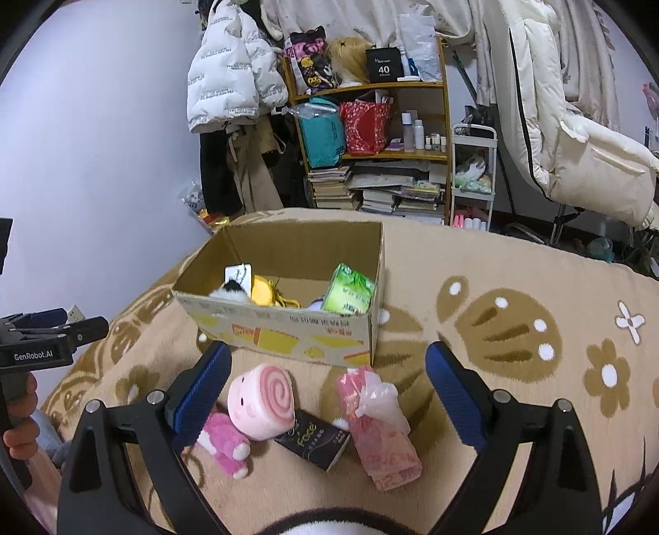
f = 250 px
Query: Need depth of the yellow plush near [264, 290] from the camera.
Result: About 34.4 cm.
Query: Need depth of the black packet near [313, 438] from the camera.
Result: About 21.0 cm.
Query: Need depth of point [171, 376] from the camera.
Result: About 30.0 cm.
